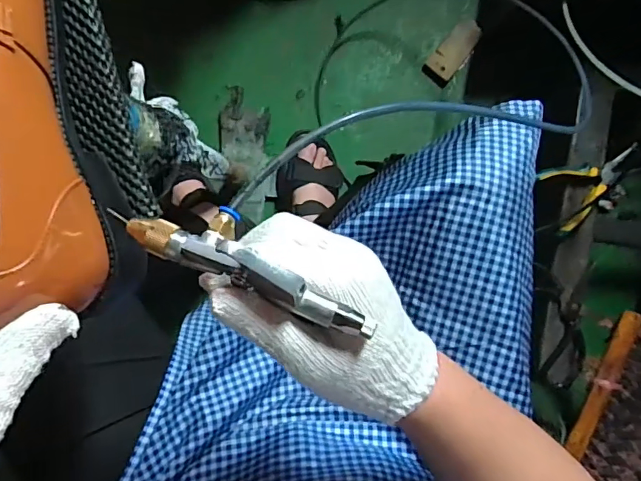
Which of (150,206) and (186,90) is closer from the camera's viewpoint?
(150,206)

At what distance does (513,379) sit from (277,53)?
76.0 centimetres

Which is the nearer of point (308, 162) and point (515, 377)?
point (515, 377)

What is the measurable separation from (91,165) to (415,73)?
2.654 feet

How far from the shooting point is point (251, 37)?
940mm

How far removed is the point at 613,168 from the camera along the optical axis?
755 mm

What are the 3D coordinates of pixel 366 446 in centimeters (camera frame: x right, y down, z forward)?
(4.4, 19.2, 44.6)

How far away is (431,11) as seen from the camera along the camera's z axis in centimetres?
96.4

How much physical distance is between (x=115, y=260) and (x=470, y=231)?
325mm

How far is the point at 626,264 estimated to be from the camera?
3.135ft

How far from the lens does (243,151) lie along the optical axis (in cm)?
93.3

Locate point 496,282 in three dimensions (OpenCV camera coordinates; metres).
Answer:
(0.168, 0.040, 0.450)

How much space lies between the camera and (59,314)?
21.7cm

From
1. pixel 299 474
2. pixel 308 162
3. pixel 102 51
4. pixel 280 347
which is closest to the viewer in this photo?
pixel 280 347

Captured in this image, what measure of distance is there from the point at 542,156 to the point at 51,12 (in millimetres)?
771

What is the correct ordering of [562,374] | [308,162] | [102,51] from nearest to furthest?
[102,51], [562,374], [308,162]

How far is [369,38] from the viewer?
94.7cm

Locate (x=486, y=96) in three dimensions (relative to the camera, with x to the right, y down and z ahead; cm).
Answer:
(30.6, -26.5, 87.3)

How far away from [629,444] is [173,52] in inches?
40.07

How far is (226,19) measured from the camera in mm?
926

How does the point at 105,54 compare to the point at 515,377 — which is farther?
the point at 515,377

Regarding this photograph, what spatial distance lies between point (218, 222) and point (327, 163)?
0.67m

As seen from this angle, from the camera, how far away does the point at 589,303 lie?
3.221 ft
